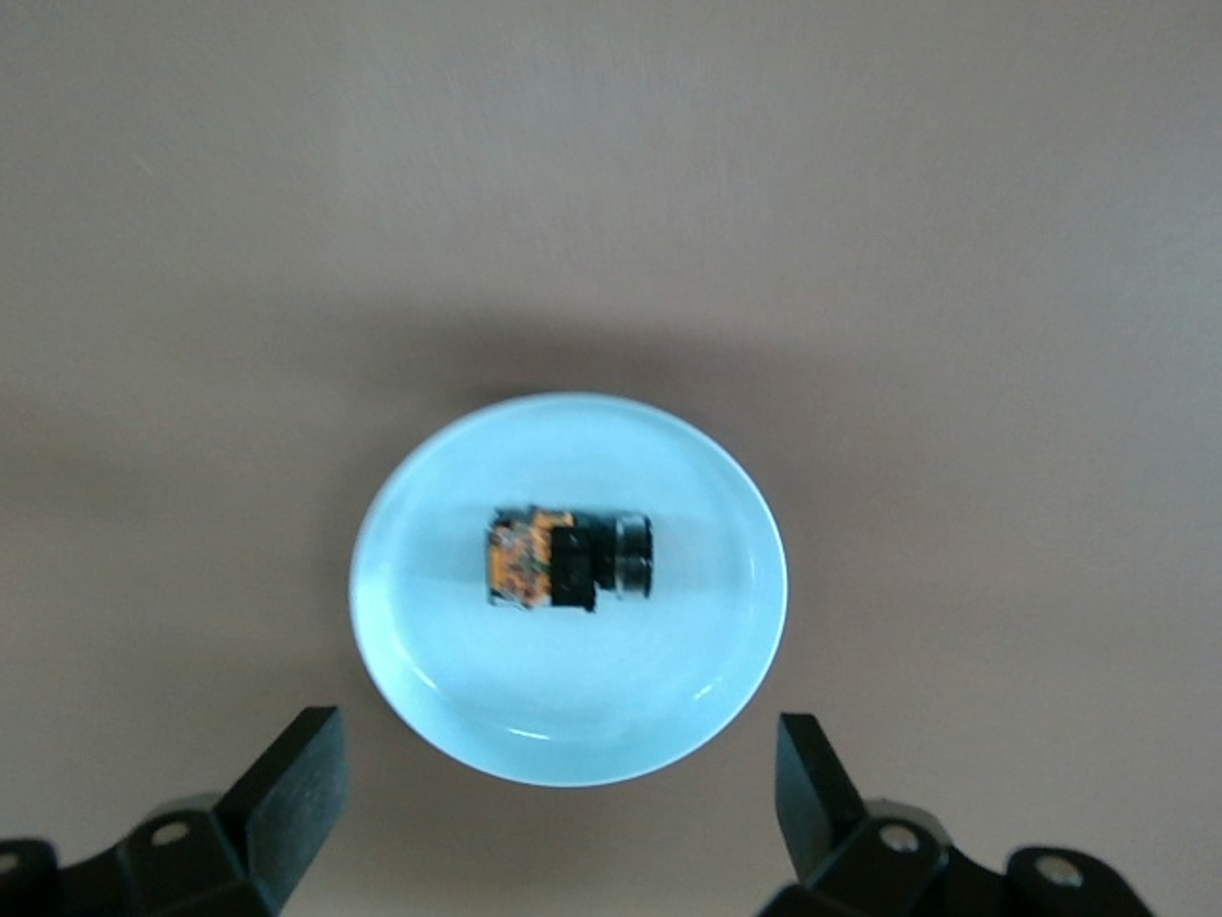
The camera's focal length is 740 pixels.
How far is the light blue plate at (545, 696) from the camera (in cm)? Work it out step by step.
True size ≈ 18.4 cm
Edges: (352, 590), (785, 590)
Size in pixels = 785 - 352 = 433 px
Depth = focal length * true size / size in pixels = 740 * 18.4 / 433 = 31.4 cm
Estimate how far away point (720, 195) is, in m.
0.288
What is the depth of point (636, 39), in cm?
27.0
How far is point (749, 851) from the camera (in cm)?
37.9
